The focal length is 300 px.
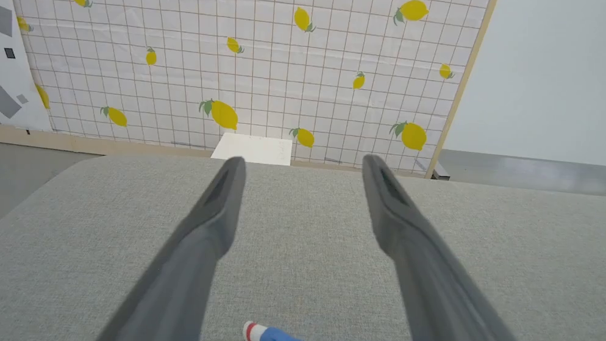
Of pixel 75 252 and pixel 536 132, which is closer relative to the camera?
pixel 75 252

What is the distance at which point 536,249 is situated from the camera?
1.102 feet

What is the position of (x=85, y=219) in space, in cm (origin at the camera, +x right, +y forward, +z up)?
(-22.8, 30.3, -5.1)

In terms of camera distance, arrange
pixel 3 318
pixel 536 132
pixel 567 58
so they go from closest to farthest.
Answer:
1. pixel 3 318
2. pixel 567 58
3. pixel 536 132

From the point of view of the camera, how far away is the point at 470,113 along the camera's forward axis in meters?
1.09

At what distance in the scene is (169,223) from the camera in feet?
1.01

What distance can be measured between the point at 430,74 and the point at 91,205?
2.777ft

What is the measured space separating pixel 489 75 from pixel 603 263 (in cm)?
87.1

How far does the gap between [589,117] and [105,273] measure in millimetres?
1543

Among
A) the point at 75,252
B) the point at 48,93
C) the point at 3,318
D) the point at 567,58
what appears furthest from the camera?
the point at 567,58

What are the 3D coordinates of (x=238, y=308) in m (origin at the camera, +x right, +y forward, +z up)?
(-0.051, 0.239, -0.108)

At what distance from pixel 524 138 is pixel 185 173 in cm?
127.6

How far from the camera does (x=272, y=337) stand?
18.6 cm

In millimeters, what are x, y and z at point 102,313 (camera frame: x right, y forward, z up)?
(-153, 224, -109)

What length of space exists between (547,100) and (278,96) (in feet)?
3.22

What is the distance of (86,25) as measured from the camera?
752 mm

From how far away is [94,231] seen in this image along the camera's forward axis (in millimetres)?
291

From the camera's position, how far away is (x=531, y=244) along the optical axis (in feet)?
1.12

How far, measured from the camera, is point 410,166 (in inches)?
39.57

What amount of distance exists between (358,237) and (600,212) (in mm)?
384

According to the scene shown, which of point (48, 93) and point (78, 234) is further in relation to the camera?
point (48, 93)

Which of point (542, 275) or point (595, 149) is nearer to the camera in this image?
point (542, 275)

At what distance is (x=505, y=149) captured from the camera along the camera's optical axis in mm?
1179
